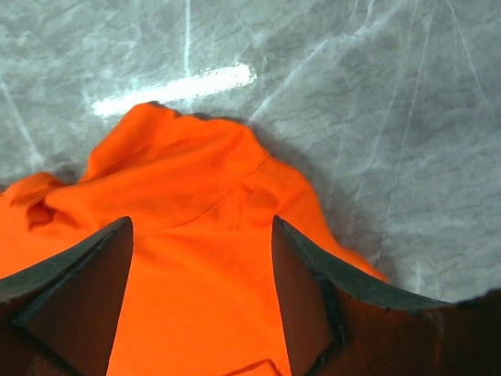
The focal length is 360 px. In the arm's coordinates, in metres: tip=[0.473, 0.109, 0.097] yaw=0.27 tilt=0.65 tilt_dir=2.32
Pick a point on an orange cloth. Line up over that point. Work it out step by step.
Orange cloth: pixel (198, 187)
Spot straight below the gripper: (245, 177)
Gap right in the image ≈ -0.028 m
Gap up in the image ≈ -0.008 m
Image right, in the arm's axes = (cos(yaw), sin(yaw)) = (cos(0.27), sin(0.27)) = (0.964, 0.267)
Image up, in the arm's axes = (-sin(yaw), cos(yaw)) = (-0.267, 0.964)
Move = gap right × image right + gap up × image up = -0.028 × (0.964, 0.267) + (-0.008) × (-0.267, 0.964) = (-0.025, -0.015) m
Target = tip + move = (0.473, 0.109) + (-0.025, -0.015) = (0.448, 0.094) m
Length of the move = √((-0.025)² + (-0.015)²) = 0.029 m
Lined up to begin with (within 0.02 m)? 0.029 ≥ 0.02, so no
